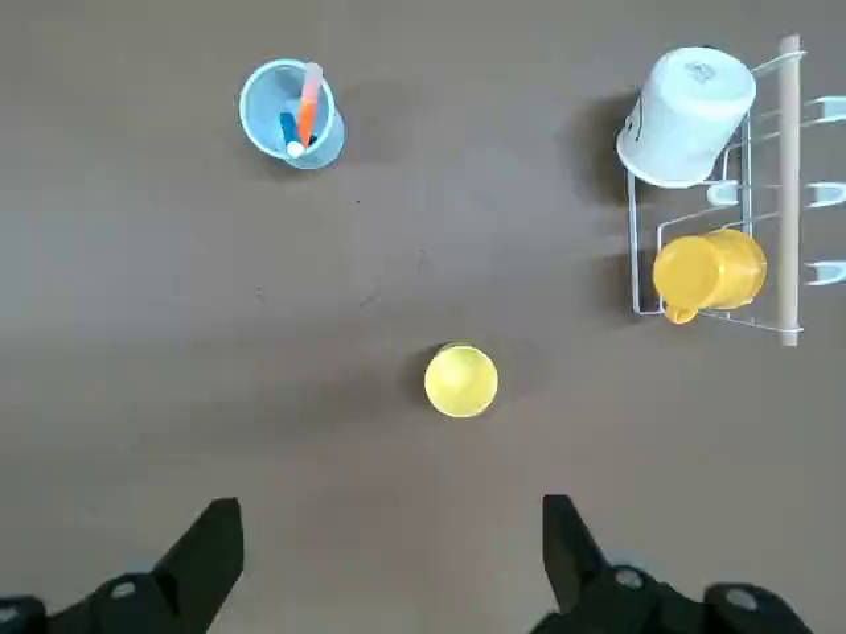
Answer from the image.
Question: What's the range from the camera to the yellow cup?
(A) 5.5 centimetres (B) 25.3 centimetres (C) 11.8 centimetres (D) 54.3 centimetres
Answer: D

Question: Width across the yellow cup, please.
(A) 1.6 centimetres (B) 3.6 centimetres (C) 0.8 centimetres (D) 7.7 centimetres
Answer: D

